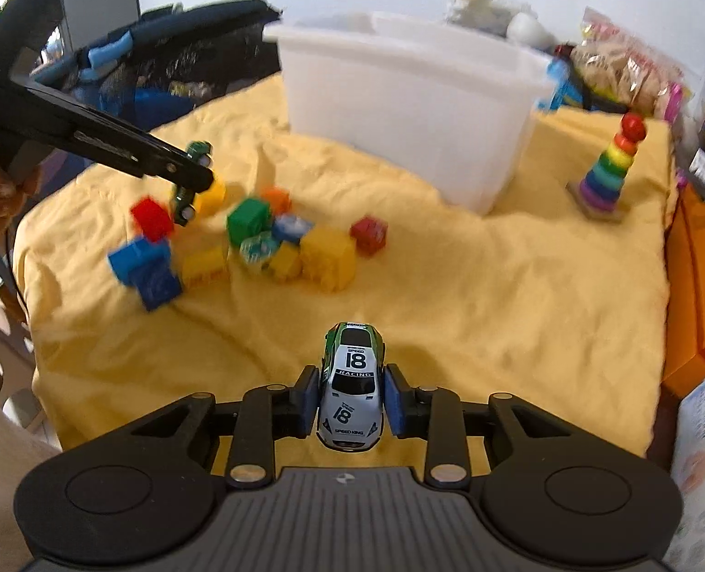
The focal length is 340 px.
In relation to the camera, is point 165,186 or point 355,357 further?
point 165,186

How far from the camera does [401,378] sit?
114 mm

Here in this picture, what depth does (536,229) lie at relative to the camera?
26.4 cm

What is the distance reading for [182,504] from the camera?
43 mm

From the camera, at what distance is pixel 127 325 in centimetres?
19.4

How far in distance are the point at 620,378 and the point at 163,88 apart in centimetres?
119.4

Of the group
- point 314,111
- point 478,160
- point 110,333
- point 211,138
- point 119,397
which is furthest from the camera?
point 211,138

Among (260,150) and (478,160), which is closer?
(478,160)

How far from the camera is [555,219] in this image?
11.14 inches

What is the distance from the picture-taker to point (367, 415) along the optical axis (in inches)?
4.45

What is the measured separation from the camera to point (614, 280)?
0.23 meters

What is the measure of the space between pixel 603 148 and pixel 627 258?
0.650 ft

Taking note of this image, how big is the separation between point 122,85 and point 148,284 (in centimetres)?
45.2

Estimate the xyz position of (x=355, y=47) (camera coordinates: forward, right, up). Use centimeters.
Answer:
(21.7, 0.2, 18.4)

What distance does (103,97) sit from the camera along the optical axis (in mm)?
371

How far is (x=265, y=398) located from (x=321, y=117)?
11.61 inches

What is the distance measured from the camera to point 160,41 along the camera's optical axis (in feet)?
1.29

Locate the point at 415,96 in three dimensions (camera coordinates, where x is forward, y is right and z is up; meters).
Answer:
(0.231, 0.048, 0.146)

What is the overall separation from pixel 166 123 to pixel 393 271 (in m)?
0.74

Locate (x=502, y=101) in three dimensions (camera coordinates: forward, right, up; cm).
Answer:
(19.2, 10.2, 12.6)

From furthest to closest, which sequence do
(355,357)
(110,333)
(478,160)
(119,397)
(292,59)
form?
(292,59)
(478,160)
(110,333)
(119,397)
(355,357)

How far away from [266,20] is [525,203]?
717mm
